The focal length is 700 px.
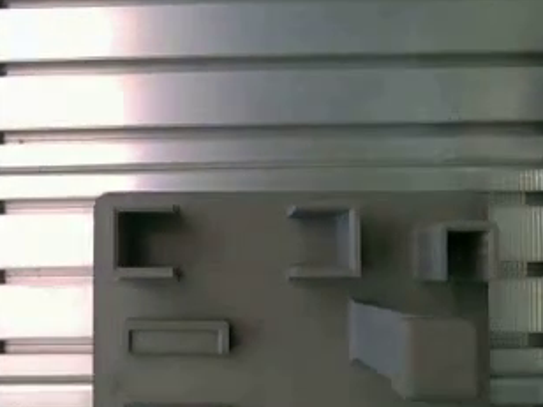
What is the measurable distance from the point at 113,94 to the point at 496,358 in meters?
0.26

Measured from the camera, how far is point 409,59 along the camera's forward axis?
0.41 metres

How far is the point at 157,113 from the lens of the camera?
39.9 centimetres

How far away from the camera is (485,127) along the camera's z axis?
1.351 feet

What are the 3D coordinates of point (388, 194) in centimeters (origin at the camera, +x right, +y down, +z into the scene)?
(6.4, -0.5, 39.8)

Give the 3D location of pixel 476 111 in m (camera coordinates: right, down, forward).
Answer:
(0.115, -0.051, 0.411)

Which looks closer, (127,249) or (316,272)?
(316,272)

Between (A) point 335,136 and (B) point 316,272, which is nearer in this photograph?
(B) point 316,272

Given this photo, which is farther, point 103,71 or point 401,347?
point 103,71

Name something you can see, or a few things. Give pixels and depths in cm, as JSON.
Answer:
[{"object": "grey tray", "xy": [244, 296], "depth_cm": 38.7}]

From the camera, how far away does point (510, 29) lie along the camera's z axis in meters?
0.42

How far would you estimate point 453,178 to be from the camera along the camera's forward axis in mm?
407

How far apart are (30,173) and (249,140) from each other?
0.13 m

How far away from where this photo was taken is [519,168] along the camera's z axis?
411mm

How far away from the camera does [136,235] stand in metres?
0.39

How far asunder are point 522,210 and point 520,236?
0.049 ft

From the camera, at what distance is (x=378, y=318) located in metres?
0.32

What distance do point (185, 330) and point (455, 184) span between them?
0.565 ft
